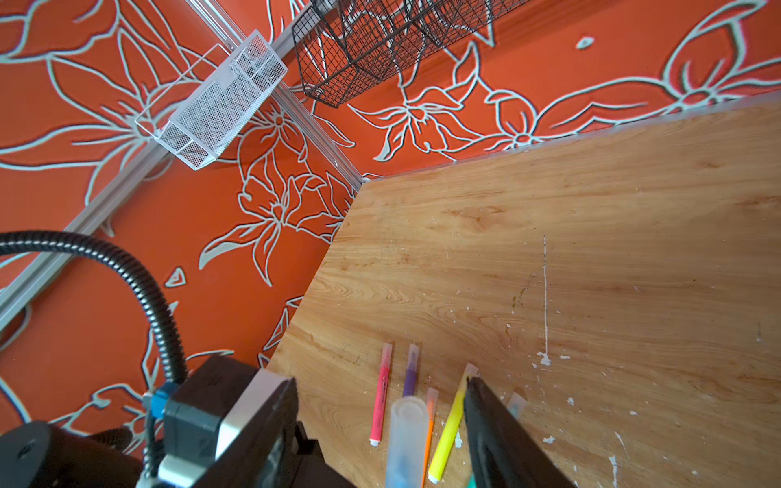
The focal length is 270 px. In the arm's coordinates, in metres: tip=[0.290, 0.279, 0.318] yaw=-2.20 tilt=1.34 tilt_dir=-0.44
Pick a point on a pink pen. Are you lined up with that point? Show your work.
Pink pen: at (381, 401)
Where the gripper would land, going straight down: below the image
Gap right in the image ≈ -0.216 m
Gap up in the image ≈ 0.109 m
Image right, in the arm's axes = (cos(yaw), sin(yaw)) = (cos(-2.20), sin(-2.20)) = (-0.589, -0.808)
Image up, in the arm's axes = (-sin(yaw), cos(yaw)) = (0.808, -0.589)
Move = gap right × image right + gap up × image up = -0.216 × (-0.589, -0.808) + 0.109 × (0.808, -0.589) = (0.215, 0.110) m
New position = tip + move = (0.290, 0.279) + (0.215, 0.110) = (0.505, 0.389) m
Distance to move = √(0.215² + 0.110²) = 0.242 m
Lined up (within 0.02 m)? 0.242 ≥ 0.02, so no
